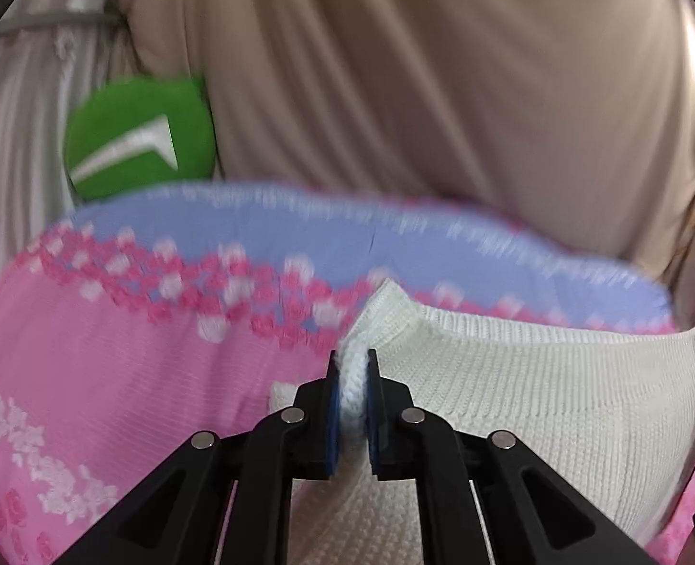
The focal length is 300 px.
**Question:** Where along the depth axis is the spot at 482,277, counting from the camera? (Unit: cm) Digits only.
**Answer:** 38.8

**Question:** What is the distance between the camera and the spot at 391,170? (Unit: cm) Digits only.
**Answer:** 51.7

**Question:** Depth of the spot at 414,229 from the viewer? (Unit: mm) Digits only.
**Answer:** 423

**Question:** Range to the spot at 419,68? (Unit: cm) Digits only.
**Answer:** 35.3

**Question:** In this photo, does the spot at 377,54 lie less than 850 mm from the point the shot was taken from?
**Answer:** Yes

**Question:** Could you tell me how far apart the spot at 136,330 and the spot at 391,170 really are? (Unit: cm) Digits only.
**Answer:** 47.6

